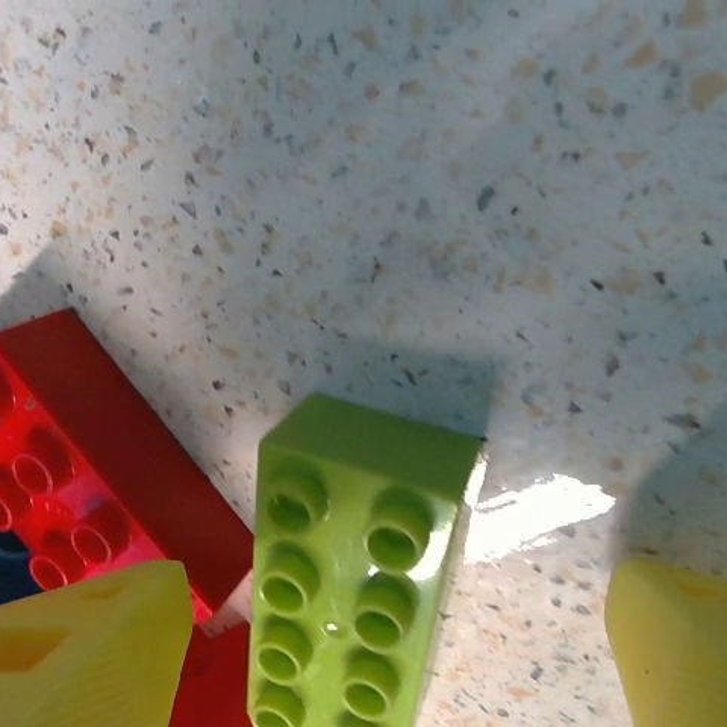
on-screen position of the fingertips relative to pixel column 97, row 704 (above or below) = Above.
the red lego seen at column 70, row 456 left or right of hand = Left.
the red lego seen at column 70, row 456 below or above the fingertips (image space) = Above.
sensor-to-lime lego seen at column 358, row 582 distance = 0.09m.
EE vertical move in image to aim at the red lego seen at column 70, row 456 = Up.
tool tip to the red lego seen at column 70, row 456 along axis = 0.02m.
